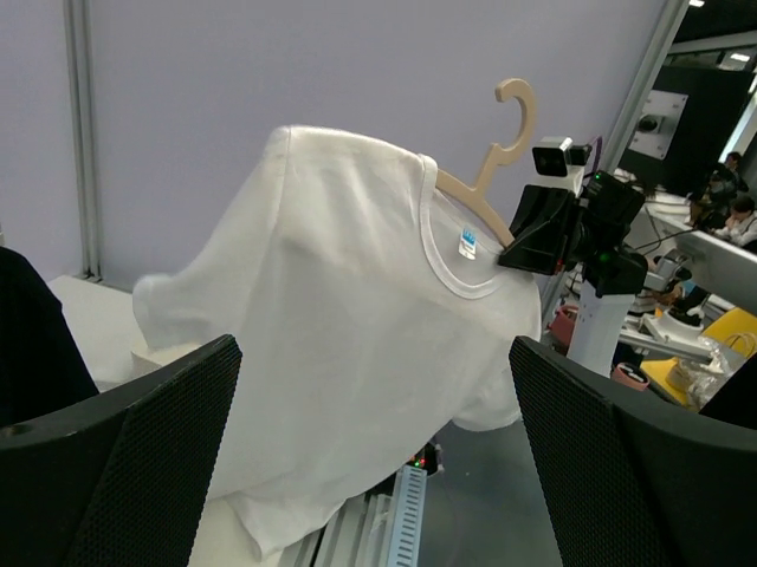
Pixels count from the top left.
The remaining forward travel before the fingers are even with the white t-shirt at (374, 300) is 16.9 centimetres.
